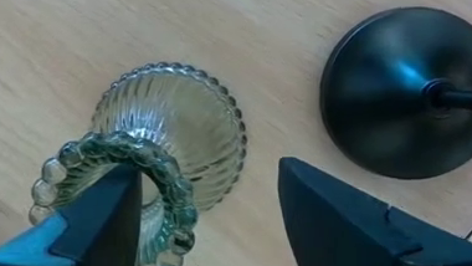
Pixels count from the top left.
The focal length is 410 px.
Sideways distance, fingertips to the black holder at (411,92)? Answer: 7.2 cm right.
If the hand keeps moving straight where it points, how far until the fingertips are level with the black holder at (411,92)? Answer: About 4.2 cm.
